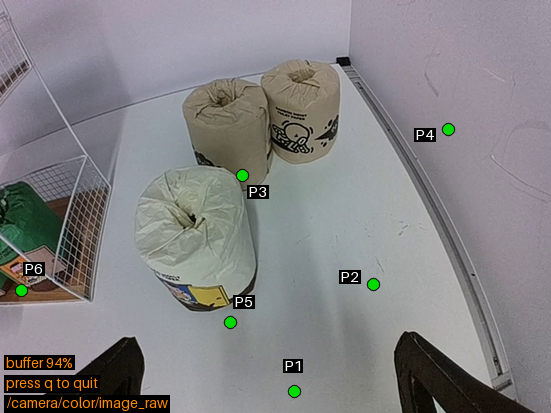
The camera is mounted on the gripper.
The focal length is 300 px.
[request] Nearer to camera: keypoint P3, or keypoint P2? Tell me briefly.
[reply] Keypoint P2, by the look of it.
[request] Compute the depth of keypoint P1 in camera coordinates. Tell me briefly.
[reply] The camera is 257 millimeters from keypoint P1.
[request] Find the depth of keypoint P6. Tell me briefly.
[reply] Depth: 331 millimeters.
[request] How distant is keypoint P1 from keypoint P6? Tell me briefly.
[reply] Around 418 millimeters.
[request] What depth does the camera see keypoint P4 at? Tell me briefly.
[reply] It's about 334 millimeters away.
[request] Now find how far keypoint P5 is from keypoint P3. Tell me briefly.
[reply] Just about 183 millimeters.
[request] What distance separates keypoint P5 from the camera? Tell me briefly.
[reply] Roughly 307 millimeters.
